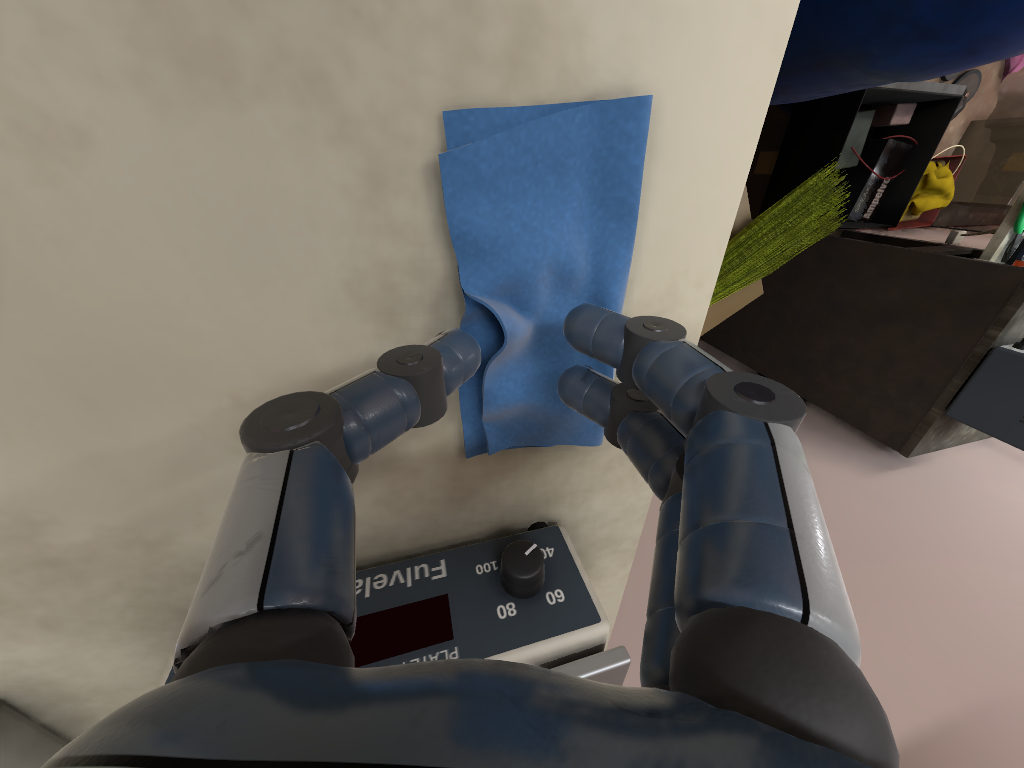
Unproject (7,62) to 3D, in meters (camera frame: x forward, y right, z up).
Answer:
(0.089, -0.121, 0.077)

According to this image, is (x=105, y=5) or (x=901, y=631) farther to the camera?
(x=901, y=631)

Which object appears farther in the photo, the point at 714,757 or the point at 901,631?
the point at 901,631

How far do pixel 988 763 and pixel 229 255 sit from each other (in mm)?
809

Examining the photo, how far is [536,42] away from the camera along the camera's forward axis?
0.11 meters

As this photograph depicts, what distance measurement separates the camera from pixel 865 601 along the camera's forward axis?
548 mm

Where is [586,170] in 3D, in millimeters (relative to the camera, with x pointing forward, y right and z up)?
(133, 27, 77)

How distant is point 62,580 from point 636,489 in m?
0.29

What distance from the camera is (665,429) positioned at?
99mm

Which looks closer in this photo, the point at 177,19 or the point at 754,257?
the point at 177,19

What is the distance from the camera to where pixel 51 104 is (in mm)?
94

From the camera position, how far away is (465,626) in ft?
0.58

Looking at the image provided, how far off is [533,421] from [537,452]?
30 mm

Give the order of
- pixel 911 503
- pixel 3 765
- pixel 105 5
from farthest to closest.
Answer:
pixel 911 503 > pixel 3 765 > pixel 105 5

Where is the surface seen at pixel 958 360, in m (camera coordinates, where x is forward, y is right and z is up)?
(0.701, 0.850, 0.045)

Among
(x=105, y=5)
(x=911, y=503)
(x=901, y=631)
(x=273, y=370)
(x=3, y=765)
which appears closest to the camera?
(x=105, y=5)

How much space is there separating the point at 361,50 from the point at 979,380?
41.78 inches

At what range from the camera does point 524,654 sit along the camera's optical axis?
168 millimetres

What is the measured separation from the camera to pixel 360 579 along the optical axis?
0.640 ft

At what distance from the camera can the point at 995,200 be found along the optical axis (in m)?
1.20

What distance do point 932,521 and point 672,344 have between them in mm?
972

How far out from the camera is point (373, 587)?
19.1 cm
